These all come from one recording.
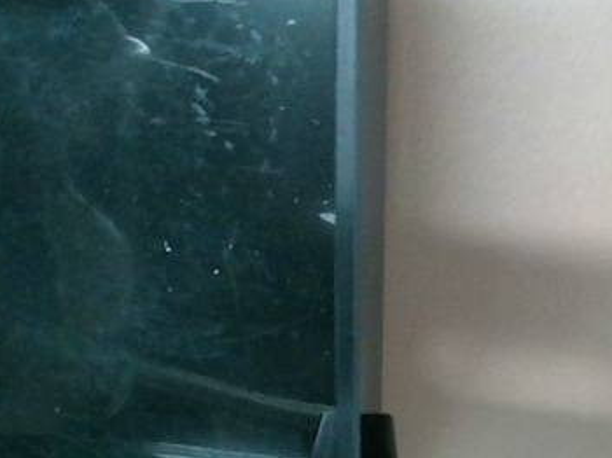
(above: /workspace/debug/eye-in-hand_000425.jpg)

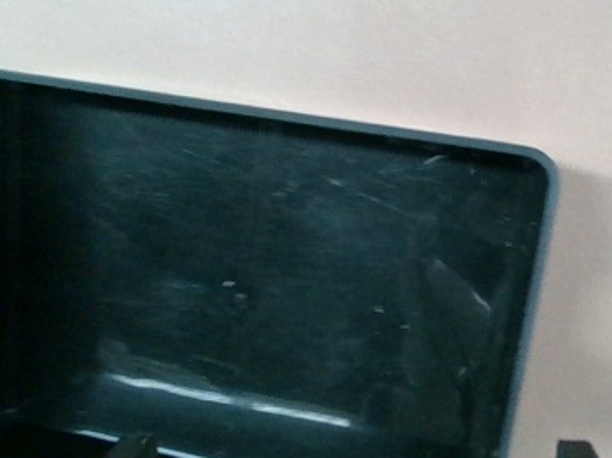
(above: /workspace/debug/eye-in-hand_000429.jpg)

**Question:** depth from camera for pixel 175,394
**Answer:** 430 millimetres

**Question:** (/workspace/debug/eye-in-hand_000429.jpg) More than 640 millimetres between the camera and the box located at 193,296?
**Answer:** no

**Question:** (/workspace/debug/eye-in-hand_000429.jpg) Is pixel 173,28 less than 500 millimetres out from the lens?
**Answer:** yes

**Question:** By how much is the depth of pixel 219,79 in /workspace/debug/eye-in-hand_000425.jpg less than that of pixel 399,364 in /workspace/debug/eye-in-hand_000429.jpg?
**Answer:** 174 millimetres

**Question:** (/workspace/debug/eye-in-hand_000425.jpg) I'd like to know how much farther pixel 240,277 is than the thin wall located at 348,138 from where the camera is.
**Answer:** 111 millimetres

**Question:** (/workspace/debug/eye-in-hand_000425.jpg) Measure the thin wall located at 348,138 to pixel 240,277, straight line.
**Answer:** 118 millimetres

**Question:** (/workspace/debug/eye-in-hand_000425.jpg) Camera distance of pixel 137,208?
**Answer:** 224 millimetres

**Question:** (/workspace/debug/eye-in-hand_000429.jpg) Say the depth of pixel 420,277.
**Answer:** 370 millimetres

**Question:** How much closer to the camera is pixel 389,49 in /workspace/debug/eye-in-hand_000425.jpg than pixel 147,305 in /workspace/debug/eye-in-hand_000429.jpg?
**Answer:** 216 millimetres

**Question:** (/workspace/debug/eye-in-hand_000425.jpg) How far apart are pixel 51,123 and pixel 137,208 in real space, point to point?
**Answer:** 38 millimetres

